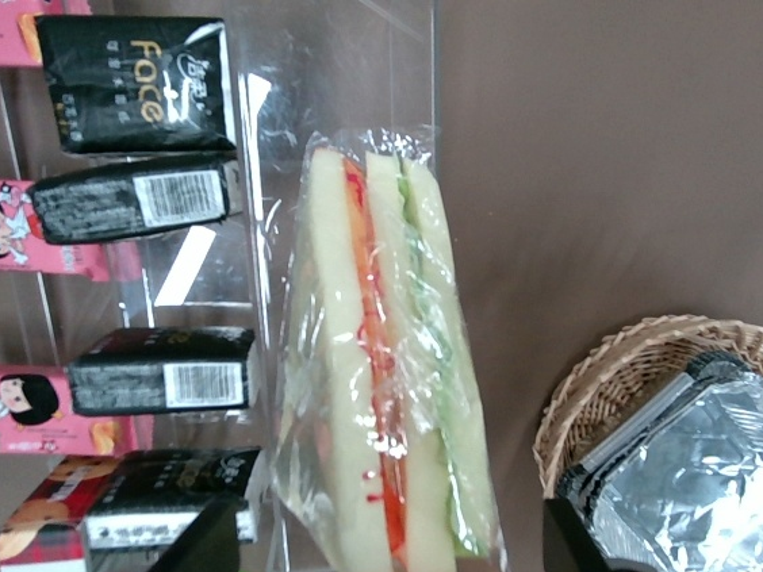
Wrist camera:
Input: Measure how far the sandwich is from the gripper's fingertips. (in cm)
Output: ~3.7 cm.
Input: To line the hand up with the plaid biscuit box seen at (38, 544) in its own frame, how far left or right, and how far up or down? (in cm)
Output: 19.2 cm left, then 7.4 cm down.
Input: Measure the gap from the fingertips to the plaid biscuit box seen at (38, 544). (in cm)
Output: ~23.0 cm.
